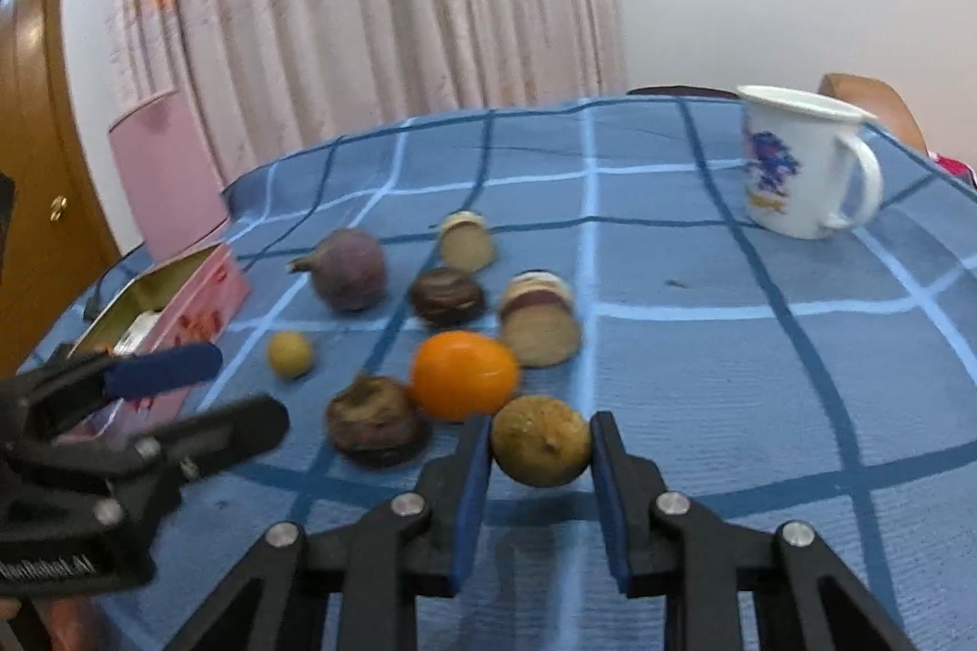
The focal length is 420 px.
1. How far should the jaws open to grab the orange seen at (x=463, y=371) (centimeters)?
about 4.1 centimeters
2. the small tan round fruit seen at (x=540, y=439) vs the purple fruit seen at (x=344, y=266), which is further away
the purple fruit
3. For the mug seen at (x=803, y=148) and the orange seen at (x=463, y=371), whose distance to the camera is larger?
the mug
